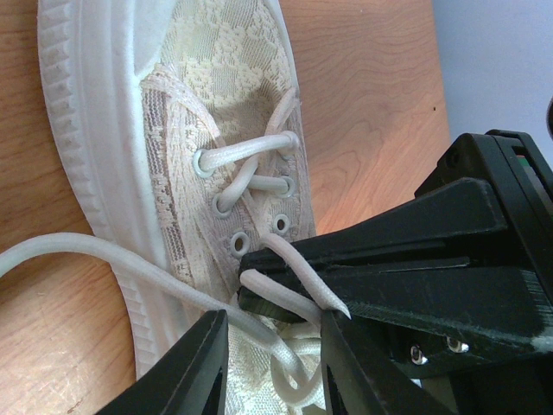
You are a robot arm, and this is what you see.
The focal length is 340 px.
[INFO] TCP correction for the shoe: 3.0 cm left; 6.1 cm up
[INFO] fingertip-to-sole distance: 8.8 cm
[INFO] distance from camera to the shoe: 9.5 cm
